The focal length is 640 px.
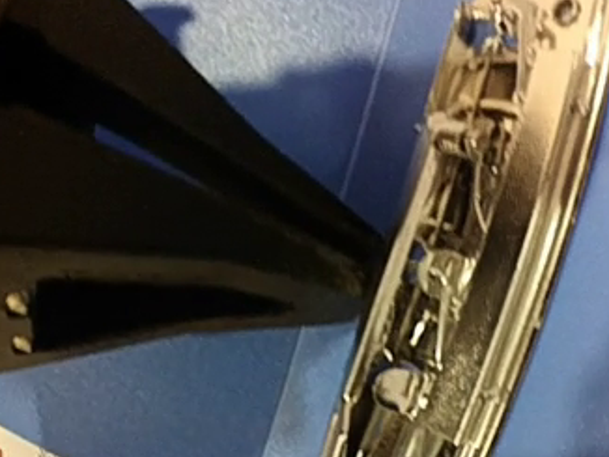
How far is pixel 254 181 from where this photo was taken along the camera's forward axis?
0.105 m

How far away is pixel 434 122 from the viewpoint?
118 millimetres

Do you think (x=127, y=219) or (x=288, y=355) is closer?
(x=127, y=219)

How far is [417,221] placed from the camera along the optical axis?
11.4 centimetres

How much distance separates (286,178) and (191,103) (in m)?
0.021

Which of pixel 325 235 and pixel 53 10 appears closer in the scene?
pixel 53 10

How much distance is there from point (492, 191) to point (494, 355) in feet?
0.090

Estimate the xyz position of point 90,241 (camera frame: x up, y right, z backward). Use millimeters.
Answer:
(-2, -27, -79)

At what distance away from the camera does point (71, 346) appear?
0.112m

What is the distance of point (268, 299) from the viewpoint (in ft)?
0.376

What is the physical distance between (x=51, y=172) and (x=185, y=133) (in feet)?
0.082

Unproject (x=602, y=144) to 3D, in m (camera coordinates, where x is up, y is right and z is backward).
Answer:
(0.014, 0.048, -0.096)

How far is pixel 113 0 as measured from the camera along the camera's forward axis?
96 millimetres

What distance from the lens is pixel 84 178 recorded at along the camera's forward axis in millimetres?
81

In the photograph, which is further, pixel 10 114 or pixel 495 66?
pixel 495 66

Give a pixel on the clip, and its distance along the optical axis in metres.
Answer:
(481,263), 0.104 metres

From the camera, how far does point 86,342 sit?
112mm
